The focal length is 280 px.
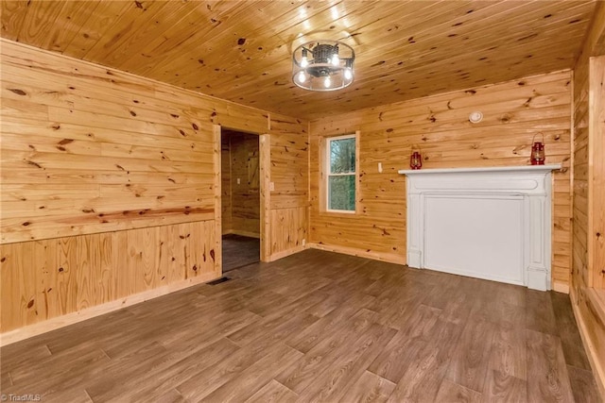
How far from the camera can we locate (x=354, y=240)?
4.70 meters

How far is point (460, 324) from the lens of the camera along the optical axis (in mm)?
2400

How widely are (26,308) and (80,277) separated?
0.40 meters

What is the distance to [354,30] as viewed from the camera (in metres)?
2.11

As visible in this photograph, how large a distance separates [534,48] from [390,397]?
10.0ft

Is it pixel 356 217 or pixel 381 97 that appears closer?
pixel 381 97

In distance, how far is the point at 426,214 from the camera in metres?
3.92

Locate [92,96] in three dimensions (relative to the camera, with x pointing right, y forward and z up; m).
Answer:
(-1.98, 2.60, 0.99)

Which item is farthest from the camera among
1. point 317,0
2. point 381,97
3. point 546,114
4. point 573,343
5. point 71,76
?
point 381,97

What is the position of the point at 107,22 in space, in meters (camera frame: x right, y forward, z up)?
(-1.38, 1.94, 1.27)

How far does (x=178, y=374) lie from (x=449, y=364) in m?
1.82

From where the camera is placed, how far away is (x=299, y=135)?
4.98 m

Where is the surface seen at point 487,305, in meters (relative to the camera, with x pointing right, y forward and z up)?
(1.84, 2.75, -1.04)

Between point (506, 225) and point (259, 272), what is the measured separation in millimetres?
3207

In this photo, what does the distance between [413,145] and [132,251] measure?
3.81m

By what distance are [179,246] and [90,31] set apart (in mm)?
2190

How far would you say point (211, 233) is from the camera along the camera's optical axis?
3623 millimetres

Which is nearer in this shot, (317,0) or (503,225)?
(317,0)

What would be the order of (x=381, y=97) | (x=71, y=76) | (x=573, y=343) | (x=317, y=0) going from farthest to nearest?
(x=381, y=97), (x=71, y=76), (x=573, y=343), (x=317, y=0)

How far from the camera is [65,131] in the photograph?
2.45 m

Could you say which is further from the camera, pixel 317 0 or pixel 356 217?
pixel 356 217

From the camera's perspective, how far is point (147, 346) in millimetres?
2119

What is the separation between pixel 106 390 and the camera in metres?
1.67
